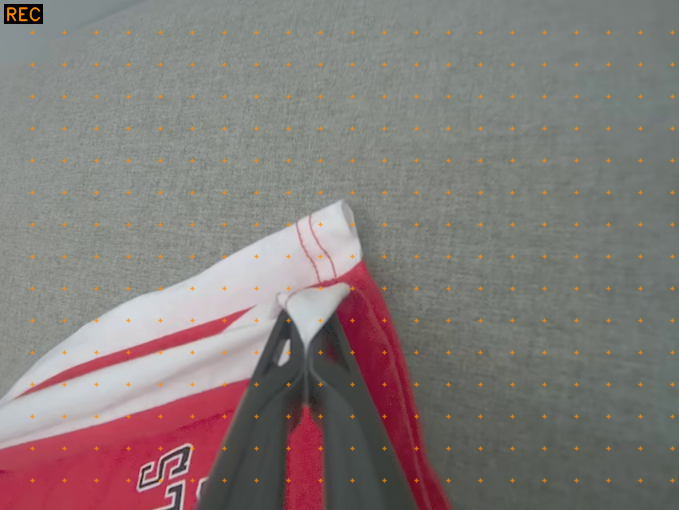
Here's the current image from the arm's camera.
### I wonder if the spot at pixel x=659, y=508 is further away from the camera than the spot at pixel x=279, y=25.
No

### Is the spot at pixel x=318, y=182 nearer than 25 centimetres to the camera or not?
Yes

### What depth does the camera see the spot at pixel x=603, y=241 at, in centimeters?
12.5

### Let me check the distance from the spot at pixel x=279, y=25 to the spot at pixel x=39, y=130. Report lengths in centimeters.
18.3

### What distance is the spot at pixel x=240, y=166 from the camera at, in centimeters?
17.5

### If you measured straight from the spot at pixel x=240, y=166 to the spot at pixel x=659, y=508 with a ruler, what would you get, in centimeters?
18.1

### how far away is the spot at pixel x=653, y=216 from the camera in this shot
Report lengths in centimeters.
12.3

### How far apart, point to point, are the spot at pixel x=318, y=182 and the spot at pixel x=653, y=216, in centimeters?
11.0

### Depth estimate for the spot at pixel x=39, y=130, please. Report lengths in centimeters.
24.1

